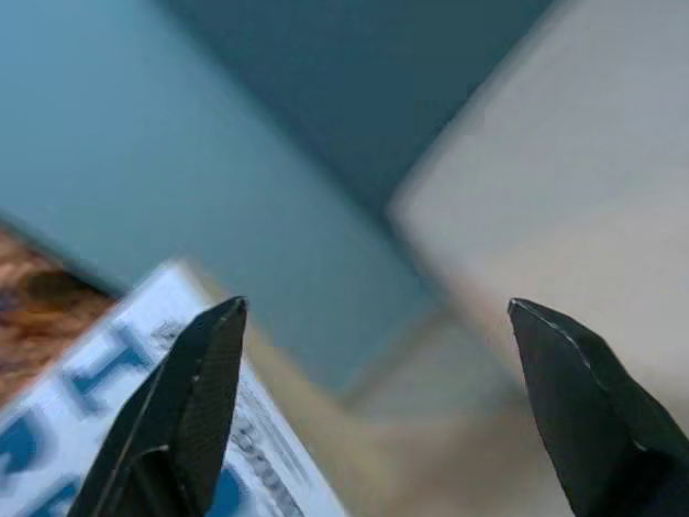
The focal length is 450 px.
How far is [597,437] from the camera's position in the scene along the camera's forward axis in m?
0.075

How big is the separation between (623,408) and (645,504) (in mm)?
14

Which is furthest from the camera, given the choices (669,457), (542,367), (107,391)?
(107,391)

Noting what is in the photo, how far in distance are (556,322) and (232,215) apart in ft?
2.665

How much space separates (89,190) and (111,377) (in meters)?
0.702

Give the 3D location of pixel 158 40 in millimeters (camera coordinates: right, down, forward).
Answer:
(-317, -373, 753)

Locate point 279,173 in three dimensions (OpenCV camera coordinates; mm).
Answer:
(-125, -165, 857)

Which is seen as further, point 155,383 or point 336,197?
point 336,197

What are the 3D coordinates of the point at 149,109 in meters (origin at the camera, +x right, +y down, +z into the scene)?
(-0.339, -0.260, 0.770)

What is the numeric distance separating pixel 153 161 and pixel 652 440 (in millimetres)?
844

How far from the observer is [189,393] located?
2.91 inches

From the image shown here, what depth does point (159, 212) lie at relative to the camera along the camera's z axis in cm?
81.8

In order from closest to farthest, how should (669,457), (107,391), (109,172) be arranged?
(669,457)
(107,391)
(109,172)

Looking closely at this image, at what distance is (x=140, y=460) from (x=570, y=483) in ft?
0.244

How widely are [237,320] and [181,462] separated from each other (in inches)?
1.52

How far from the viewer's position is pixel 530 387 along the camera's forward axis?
0.100 meters

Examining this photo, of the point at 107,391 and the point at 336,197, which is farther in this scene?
the point at 336,197

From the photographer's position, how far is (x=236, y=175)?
834mm

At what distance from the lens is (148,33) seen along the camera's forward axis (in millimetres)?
749

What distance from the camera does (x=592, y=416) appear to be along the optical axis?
0.252 feet

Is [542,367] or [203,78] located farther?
[203,78]

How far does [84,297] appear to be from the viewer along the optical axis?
83.2 centimetres

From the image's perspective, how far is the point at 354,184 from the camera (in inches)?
32.18
